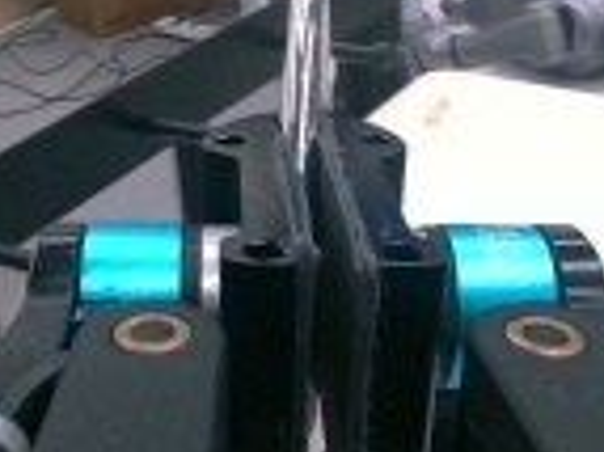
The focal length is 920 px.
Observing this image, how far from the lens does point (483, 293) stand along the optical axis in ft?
0.289

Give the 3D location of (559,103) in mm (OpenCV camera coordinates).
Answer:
(182, -88, 671)

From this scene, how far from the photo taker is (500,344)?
0.075 meters

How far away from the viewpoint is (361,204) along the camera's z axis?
9.2cm

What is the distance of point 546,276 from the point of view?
0.089 m

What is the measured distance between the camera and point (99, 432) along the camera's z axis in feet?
0.204

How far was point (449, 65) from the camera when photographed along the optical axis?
6.487 feet

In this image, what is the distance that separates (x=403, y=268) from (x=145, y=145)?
177 millimetres

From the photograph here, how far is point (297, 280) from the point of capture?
84mm

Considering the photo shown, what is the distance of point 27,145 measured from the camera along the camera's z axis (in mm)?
216

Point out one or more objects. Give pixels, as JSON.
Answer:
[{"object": "ring", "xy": [302, 48]}]

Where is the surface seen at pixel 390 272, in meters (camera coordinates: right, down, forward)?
(0.007, 0.004, 0.081)
